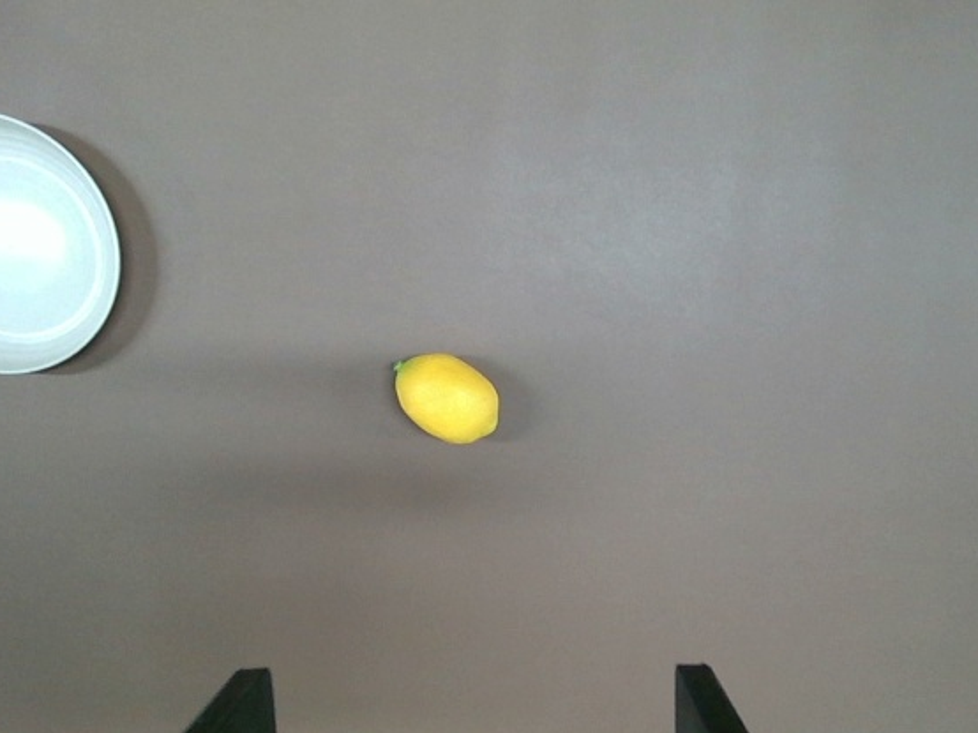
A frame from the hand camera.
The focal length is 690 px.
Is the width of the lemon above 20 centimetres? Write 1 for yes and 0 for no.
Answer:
0
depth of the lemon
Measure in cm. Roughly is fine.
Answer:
about 52 centimetres
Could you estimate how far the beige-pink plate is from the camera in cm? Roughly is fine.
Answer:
about 55 centimetres
